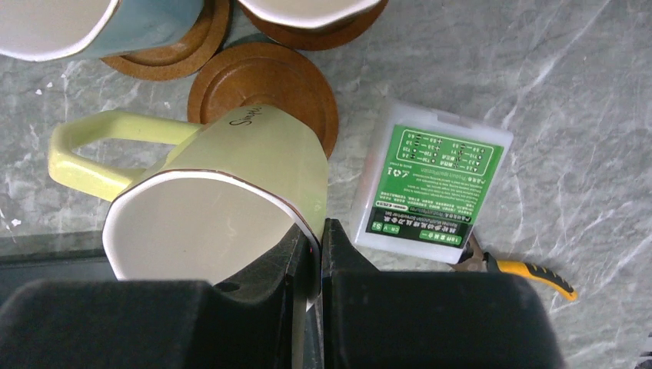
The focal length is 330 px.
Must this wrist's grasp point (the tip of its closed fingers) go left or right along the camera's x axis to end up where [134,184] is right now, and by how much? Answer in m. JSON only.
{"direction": "left", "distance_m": 0.062}

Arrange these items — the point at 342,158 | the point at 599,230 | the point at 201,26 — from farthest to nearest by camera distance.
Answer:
the point at 599,230, the point at 342,158, the point at 201,26

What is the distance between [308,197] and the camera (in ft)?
0.41

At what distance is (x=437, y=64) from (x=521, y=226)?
0.16 meters

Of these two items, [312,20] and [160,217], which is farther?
[160,217]

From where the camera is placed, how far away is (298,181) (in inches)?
4.86

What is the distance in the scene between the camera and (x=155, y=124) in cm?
14.8

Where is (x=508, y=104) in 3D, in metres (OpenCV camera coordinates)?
(0.133, -0.059, 0.250)

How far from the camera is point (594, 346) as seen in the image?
34.4cm

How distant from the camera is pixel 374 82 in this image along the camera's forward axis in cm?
24.3

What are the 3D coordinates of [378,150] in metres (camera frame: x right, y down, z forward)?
(0.031, -0.022, 0.222)

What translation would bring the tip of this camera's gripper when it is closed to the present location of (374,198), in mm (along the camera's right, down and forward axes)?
(35, -8, 82)

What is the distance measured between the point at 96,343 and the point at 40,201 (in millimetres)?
333

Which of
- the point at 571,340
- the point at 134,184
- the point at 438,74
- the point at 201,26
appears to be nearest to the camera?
the point at 134,184

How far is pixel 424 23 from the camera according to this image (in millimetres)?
228

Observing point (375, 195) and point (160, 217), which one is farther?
point (375, 195)

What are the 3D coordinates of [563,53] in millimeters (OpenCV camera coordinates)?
(166, -93, 236)

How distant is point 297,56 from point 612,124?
0.25 meters

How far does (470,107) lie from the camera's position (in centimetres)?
25.0

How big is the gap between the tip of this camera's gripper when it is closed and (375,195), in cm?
8.9

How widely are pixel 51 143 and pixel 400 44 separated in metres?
0.21

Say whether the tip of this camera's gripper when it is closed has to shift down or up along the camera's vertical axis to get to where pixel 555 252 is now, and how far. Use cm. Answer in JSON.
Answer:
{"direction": "down", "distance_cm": 4.4}

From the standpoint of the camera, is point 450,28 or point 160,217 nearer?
point 160,217

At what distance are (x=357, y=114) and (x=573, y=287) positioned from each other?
267mm

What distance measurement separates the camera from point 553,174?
0.27 meters

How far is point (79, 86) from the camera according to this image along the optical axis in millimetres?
242

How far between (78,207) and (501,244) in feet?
1.21
